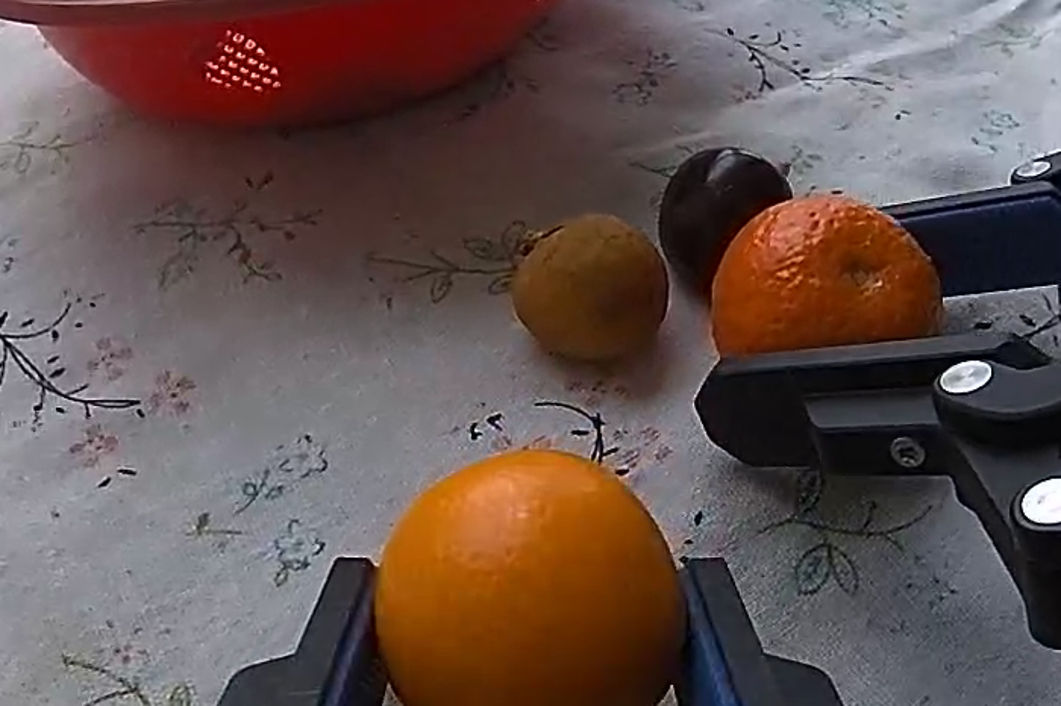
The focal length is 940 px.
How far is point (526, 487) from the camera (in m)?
0.11
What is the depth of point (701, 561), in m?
0.12
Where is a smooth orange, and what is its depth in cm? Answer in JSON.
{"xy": [525, 579], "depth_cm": 9.9}
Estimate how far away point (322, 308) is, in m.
0.18
